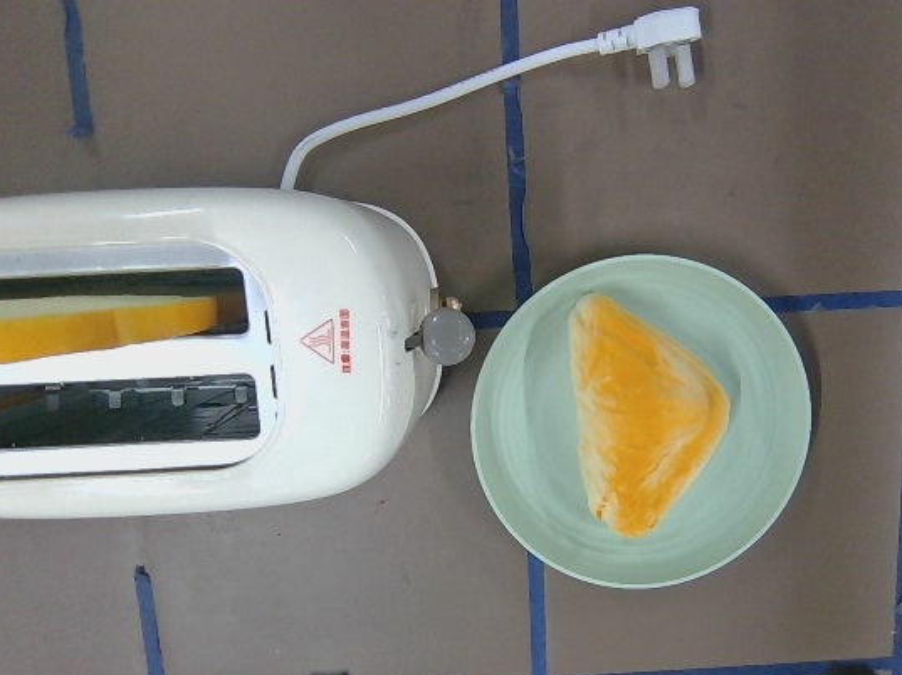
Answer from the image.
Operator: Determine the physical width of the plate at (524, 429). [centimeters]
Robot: 20.0cm
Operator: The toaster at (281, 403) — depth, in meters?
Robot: 0.311m
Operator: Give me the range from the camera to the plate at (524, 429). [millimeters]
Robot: 473mm
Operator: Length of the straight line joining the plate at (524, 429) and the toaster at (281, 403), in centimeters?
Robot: 18.9cm
